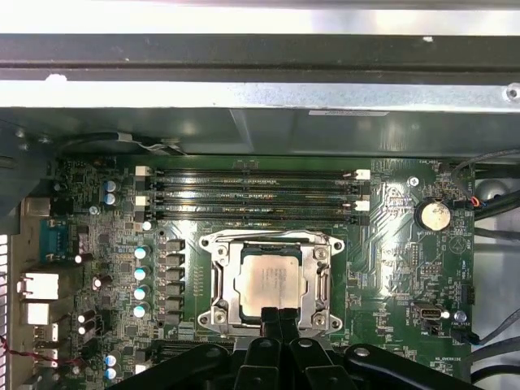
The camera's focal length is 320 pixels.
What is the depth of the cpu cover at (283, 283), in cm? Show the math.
Real span ≈ 8.2 cm
Edge pixels: (211, 283), (329, 284)
Span in pixels = √((329 - 211)² + (284 - 283)²) = 118 px
Distance from the camera = focal length · real span / span in pixels = 320 · 8.2 / 118 = 22.2 cm
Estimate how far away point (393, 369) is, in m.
0.099
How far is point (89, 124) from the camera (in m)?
0.159
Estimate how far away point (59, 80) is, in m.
0.083
